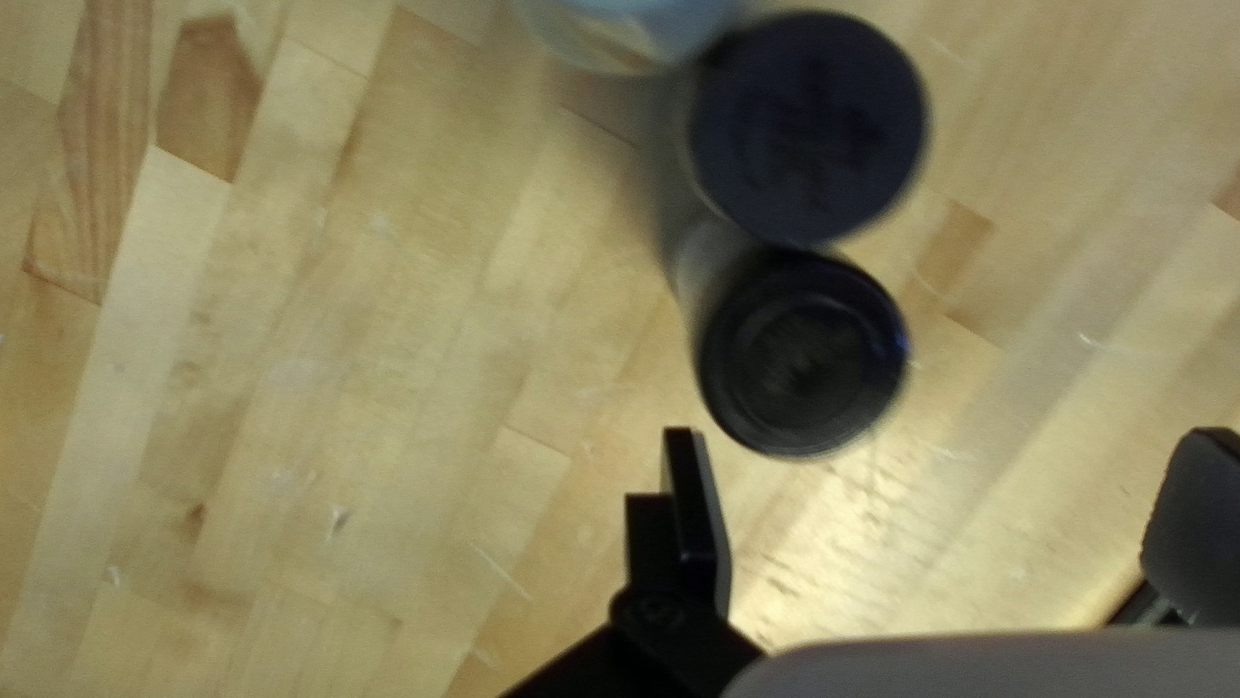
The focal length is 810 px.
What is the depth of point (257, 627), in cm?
32.5
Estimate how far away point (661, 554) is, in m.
0.12
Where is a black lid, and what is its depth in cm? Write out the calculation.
Pixel: (810, 104)
Opposite edges: (694, 173), (919, 81)
Size in the image = √((919 − 694)² + (173 − 81)²) = 243 px
Actual size ≈ 4.2 cm
Depth = focal length × actual size ÷ size in the image = 810 × 4.2 ÷ 243 = 14.0 cm
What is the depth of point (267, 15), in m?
0.24
